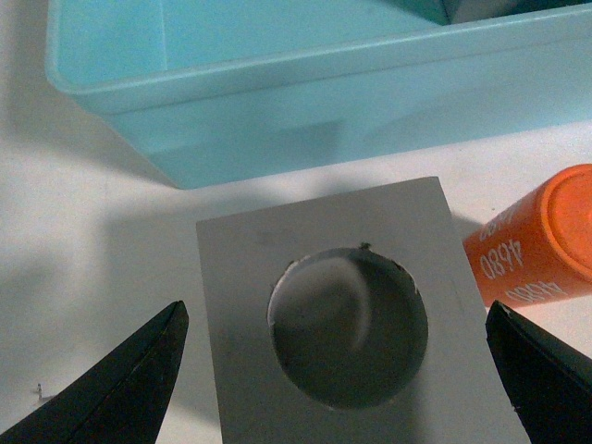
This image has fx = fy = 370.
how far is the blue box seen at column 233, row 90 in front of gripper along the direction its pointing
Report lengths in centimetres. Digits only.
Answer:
6.0
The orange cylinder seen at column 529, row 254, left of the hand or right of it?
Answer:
right
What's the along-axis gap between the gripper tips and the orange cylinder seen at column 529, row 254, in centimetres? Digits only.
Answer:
3.5
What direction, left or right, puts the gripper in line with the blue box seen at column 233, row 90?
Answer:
left
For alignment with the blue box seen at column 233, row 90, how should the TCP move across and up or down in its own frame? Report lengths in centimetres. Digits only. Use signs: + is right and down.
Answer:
(-3.1, -4.6)
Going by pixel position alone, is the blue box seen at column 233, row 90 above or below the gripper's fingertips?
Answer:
above
